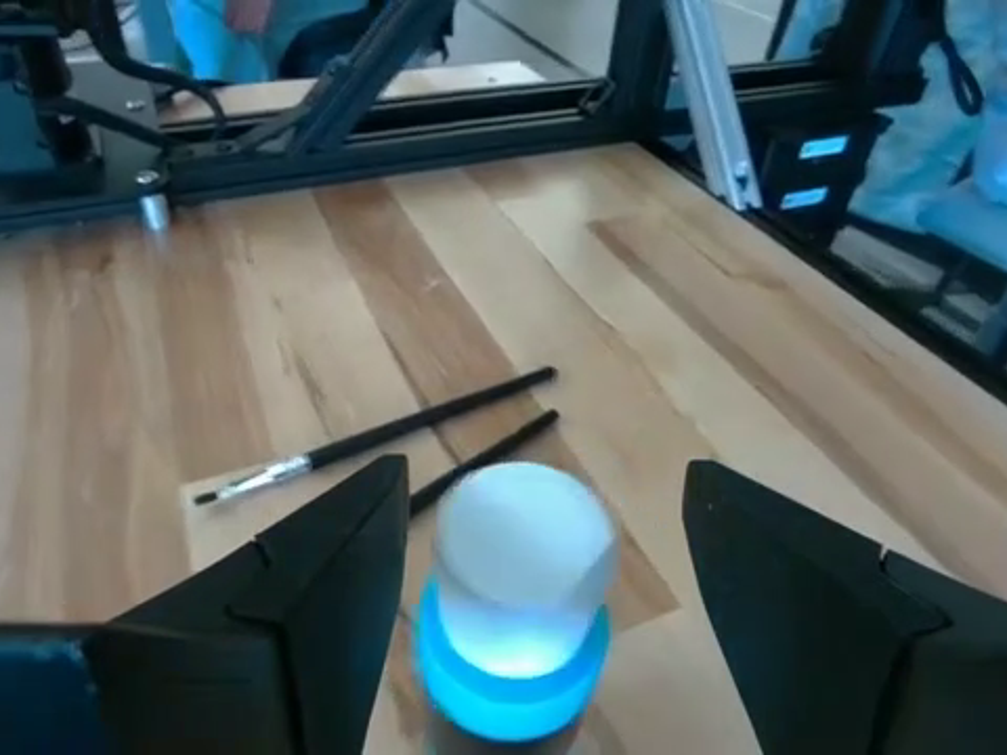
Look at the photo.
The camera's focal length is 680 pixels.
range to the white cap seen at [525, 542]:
101 mm
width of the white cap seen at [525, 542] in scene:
27 mm
